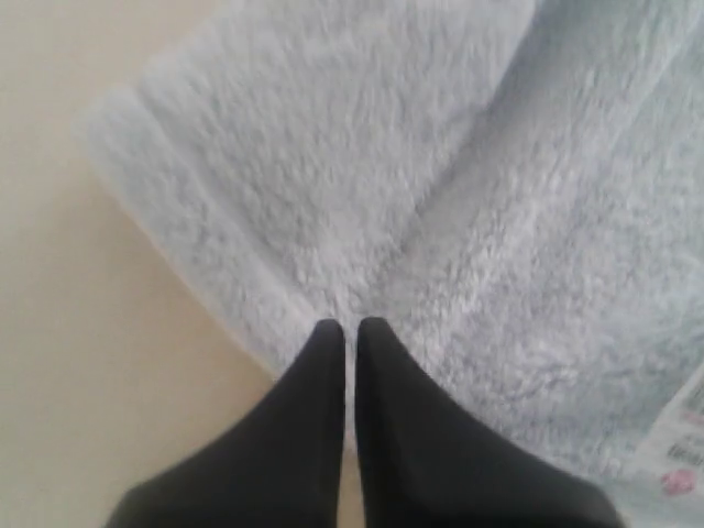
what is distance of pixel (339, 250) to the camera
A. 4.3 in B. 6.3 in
B
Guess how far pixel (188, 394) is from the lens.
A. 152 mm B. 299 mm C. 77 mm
A
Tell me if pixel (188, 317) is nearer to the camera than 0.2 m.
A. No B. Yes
B
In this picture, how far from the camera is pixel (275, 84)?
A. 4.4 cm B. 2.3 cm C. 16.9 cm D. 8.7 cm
C
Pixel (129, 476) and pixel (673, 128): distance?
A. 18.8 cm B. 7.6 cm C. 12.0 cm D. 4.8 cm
A
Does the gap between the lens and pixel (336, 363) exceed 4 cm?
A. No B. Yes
B
